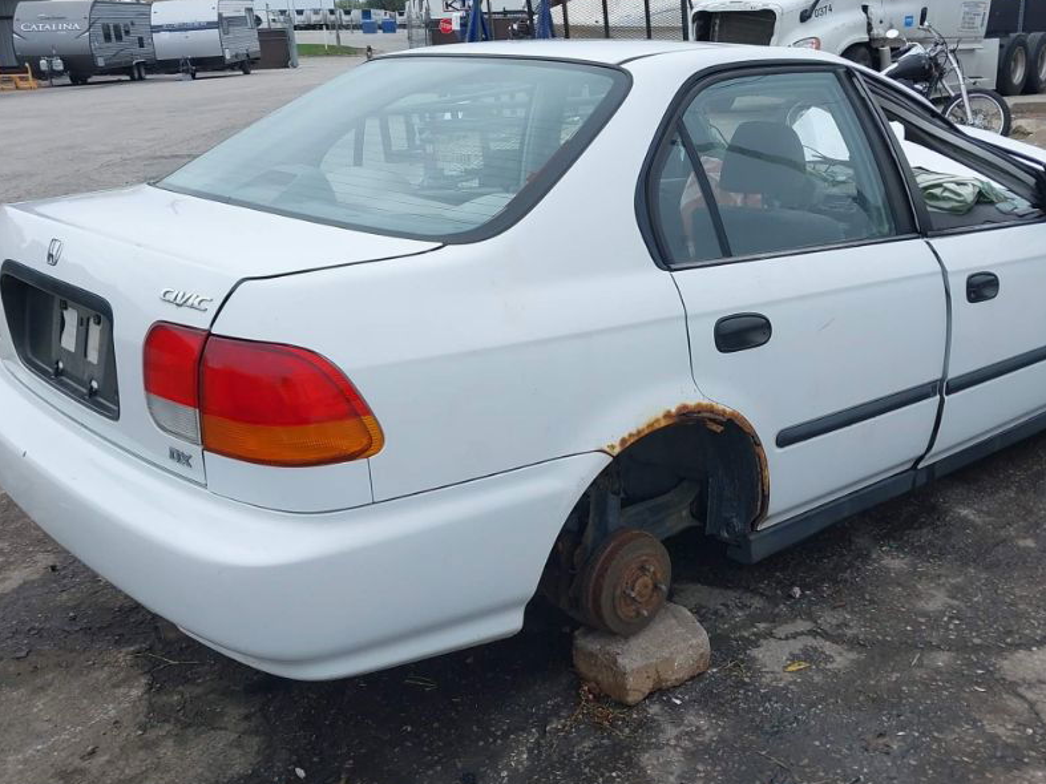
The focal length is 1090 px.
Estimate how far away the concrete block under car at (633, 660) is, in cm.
277.0
